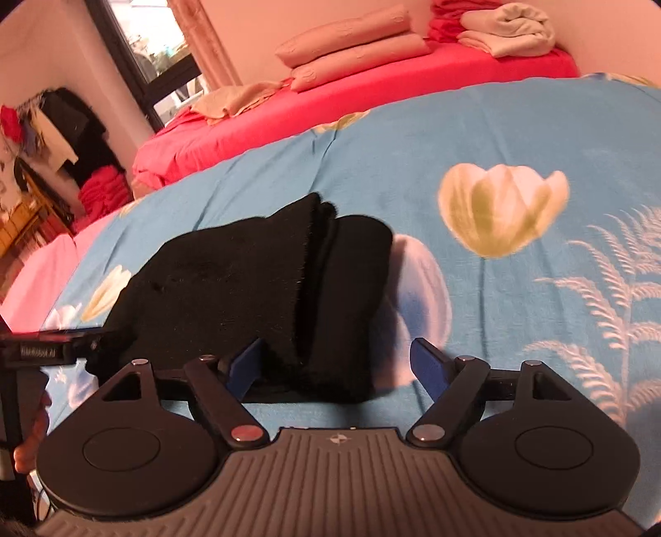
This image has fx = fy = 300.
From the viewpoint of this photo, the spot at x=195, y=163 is 1.046 m away.
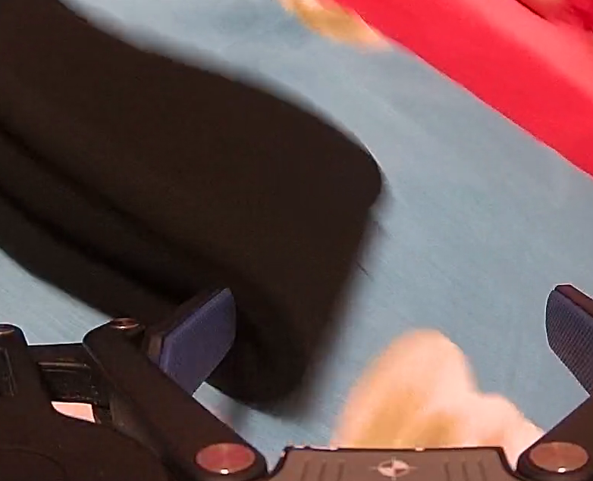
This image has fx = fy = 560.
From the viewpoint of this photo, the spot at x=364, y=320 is 0.219 m away.
